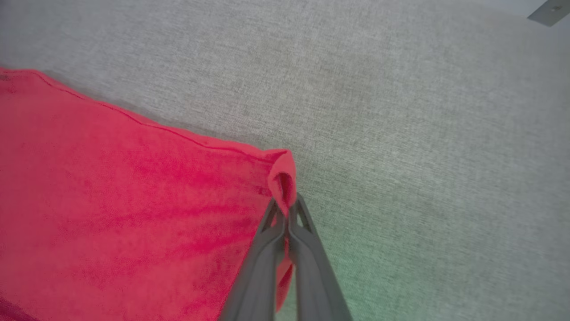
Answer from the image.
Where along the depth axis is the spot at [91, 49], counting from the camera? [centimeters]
The camera is 15.1 cm from the spot at [91, 49].

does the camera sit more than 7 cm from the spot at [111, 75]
yes

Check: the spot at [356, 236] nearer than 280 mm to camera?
yes

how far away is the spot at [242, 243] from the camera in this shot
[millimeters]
115 mm or so.

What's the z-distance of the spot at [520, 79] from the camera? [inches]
About 5.5 in.

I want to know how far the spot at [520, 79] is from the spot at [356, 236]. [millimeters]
I'd say 155 mm.

